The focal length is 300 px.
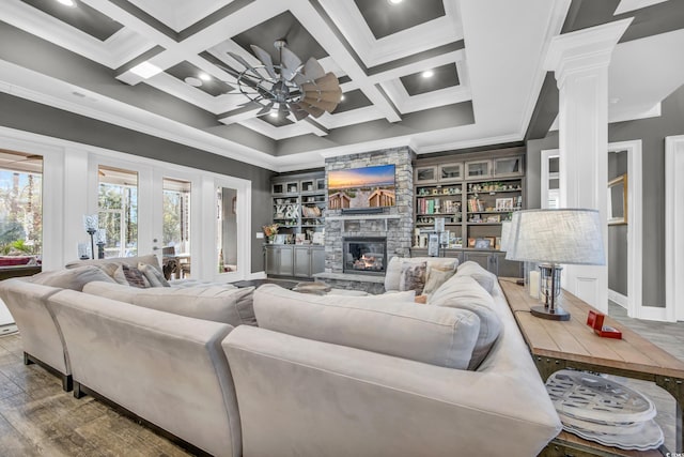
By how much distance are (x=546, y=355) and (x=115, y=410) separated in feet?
7.76

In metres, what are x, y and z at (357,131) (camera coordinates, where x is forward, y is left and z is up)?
(5.57, -0.29, 1.80)

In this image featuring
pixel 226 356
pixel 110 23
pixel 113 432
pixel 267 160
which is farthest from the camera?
pixel 267 160

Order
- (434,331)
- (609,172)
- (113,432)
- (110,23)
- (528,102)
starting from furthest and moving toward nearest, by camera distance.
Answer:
(609,172) → (528,102) → (110,23) → (113,432) → (434,331)

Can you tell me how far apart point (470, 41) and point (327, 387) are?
10.2ft

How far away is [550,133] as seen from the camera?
4.74 metres

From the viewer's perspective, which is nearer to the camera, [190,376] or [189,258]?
[190,376]

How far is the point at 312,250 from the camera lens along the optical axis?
686 centimetres

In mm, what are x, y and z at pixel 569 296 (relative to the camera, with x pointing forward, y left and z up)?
(2049, -1544, -465)

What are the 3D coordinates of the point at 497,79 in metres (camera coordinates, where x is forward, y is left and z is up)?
(3.41, -1.76, 1.68)

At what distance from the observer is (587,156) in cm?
238

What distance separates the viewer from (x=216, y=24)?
2684 mm

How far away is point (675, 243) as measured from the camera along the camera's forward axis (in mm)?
3867

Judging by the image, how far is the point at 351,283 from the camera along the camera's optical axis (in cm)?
554

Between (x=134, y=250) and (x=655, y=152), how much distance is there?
300 inches

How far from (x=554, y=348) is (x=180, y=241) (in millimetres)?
5689

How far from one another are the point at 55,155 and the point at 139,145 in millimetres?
1043

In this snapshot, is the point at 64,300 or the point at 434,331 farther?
the point at 64,300

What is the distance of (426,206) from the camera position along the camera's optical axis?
5859mm

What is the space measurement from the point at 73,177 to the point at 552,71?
18.8ft

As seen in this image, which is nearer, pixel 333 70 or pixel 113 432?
pixel 113 432

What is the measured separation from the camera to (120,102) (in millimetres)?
3824

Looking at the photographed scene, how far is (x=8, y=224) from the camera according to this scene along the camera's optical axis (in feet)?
11.8
